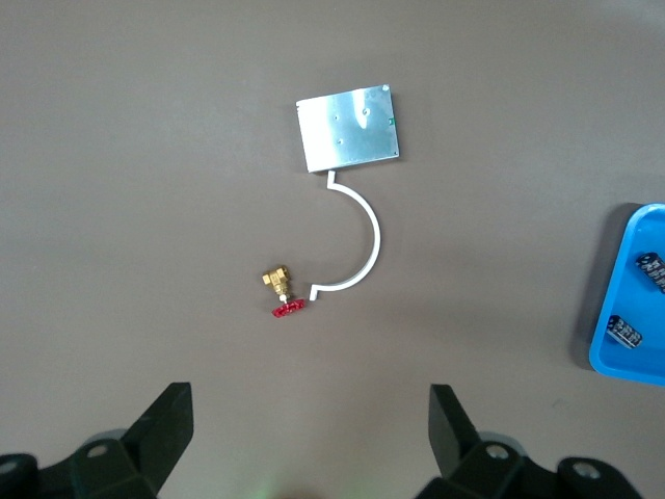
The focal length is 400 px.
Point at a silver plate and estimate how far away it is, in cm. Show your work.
Location: (347, 129)
Edges: (303, 136), (394, 120)
Apparent size = √((394 − 303)² + (136 − 120)²) = 92 px
True size ≈ 12.8 cm
Depth = focal length × true size ÷ apparent size = 400 × 12.8 ÷ 92 = 55.7 cm
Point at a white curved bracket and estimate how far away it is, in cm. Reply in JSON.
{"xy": [334, 186], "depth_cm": 59.2}
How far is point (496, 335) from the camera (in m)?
0.636
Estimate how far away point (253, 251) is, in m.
0.637
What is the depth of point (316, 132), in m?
0.562
